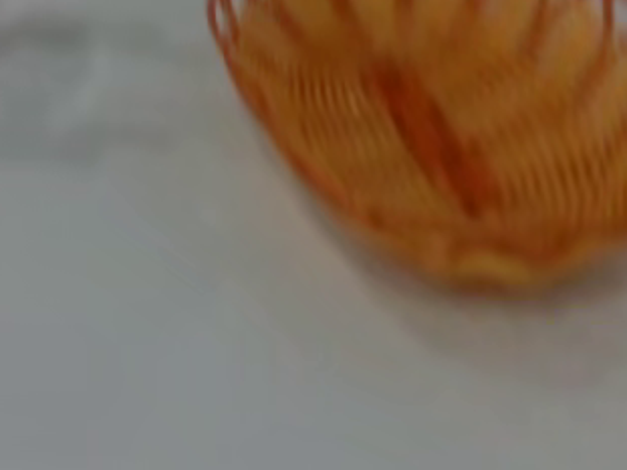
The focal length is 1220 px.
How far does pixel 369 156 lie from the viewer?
395mm

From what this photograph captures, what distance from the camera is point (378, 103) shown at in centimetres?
41.4

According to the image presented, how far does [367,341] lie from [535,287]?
0.170ft

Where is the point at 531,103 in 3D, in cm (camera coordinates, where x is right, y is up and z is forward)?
(7.1, 4.3, 40.5)

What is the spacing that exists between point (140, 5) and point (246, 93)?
0.107 metres

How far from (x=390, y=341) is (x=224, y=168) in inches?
3.53

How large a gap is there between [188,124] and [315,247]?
2.93 inches

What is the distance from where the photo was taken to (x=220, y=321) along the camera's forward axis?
34.9 cm

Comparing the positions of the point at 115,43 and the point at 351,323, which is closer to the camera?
the point at 351,323

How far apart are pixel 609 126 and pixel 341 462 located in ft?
0.457

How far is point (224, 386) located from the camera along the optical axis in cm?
33.2

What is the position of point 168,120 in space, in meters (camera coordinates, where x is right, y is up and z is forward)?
(-0.050, 0.040, 0.415)

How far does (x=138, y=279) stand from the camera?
0.362 meters

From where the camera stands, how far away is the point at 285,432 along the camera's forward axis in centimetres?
32.2

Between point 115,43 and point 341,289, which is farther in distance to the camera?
point 115,43

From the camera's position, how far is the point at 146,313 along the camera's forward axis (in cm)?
35.3

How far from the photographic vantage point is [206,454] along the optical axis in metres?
0.317

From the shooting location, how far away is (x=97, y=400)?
33.0cm

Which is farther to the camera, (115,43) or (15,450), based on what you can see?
(115,43)

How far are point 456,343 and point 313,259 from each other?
51mm

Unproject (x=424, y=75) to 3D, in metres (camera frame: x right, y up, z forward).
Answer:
(0.038, 0.055, 0.423)
